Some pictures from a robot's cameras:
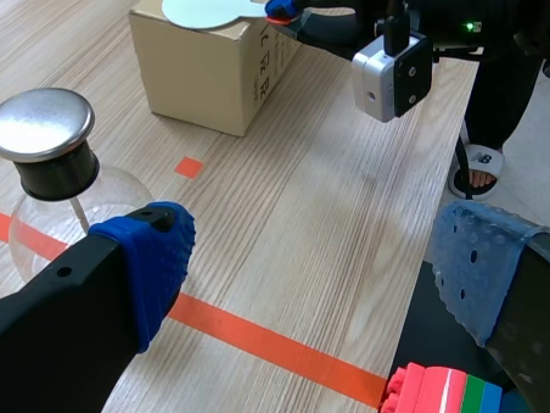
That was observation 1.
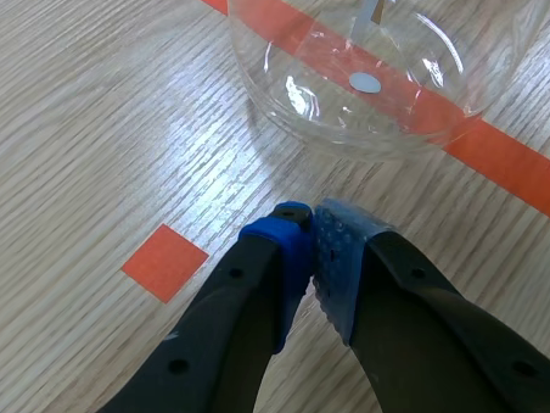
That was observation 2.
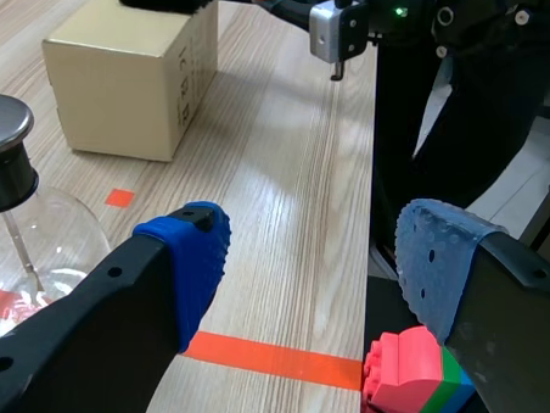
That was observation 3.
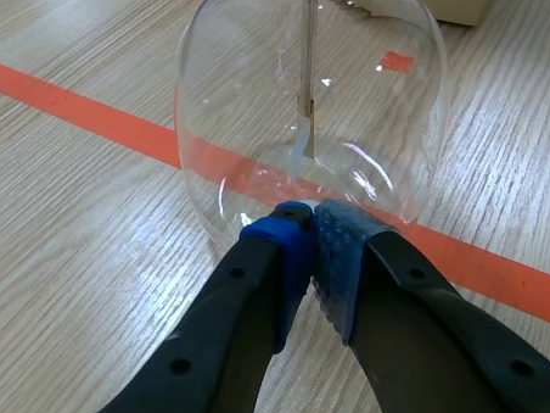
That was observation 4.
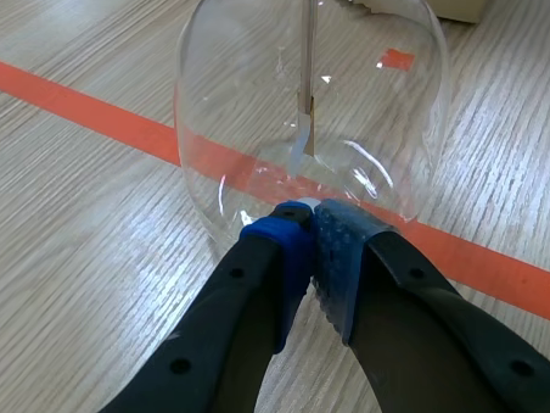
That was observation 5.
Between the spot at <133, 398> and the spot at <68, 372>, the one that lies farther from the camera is the spot at <68, 372>.
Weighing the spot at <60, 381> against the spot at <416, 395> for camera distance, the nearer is the spot at <416, 395>.
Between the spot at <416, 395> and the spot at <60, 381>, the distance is 12 centimeters.
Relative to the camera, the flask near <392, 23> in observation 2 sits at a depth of 19 centimeters.
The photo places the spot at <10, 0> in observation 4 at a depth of 35 centimeters.
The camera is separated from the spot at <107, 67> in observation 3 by 37 centimeters.
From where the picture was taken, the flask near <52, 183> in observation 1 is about 24 centimeters away.
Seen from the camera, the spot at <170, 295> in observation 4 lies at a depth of 18 centimeters.
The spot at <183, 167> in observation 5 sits 22 centimeters from the camera.
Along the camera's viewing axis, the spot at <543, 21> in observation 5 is 28 centimeters out.
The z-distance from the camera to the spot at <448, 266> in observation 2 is 15 centimeters.
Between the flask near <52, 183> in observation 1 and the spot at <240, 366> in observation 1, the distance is 16 centimeters.
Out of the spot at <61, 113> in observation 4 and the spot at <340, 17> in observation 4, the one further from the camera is the spot at <61, 113> in observation 4.
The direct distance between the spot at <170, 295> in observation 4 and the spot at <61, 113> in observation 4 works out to 13 centimeters.
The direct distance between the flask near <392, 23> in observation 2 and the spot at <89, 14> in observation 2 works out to 13 centimeters.
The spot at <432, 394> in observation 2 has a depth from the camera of 8 centimeters.
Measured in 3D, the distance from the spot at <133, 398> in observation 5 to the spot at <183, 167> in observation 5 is 15 centimeters.
